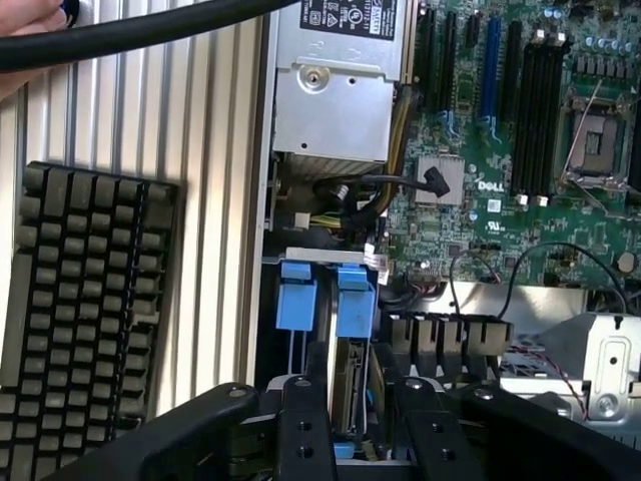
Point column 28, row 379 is 3.0 cm above the work surface.
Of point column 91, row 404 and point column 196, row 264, point column 196, row 264 is lower.
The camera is 37.7 cm above the work surface.
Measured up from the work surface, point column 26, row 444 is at 3.0 cm.
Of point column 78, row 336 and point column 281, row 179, point column 281, row 179 is higher.
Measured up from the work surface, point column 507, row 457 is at 28.8 cm.
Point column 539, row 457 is 29.5 cm above the work surface.
